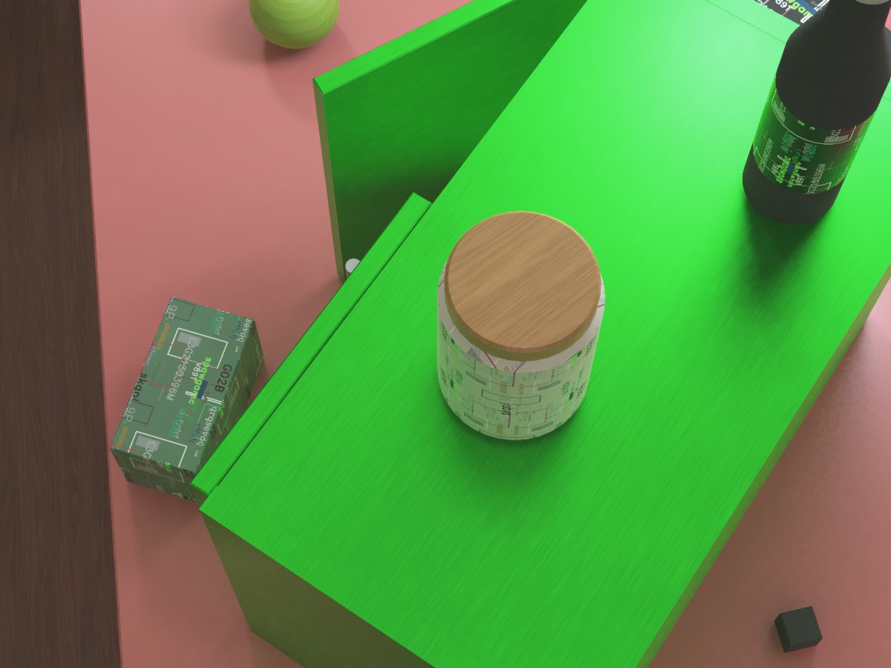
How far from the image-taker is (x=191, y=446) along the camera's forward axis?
4.012 feet

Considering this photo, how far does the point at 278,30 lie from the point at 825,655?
65.5 centimetres

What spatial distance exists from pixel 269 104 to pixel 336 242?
190 mm

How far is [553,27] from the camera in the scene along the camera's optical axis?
1175mm

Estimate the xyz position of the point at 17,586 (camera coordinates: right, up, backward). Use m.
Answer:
(-0.544, -0.321, -2.168)

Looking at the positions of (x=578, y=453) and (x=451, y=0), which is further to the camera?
(x=451, y=0)

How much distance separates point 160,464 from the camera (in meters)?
1.221

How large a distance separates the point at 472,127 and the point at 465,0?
26.6cm

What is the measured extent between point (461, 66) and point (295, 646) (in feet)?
1.357

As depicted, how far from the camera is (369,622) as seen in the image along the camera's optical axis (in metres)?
0.951

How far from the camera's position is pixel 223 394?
1.239 meters

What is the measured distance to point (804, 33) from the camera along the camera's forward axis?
0.919m

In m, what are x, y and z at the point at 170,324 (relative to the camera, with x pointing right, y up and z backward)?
(-0.203, 0.007, -1.261)

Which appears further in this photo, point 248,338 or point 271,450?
point 248,338

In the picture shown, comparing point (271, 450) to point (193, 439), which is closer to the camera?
point (271, 450)

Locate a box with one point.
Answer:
(186, 395)

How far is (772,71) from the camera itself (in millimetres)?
1095

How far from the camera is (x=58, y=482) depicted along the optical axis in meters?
2.224
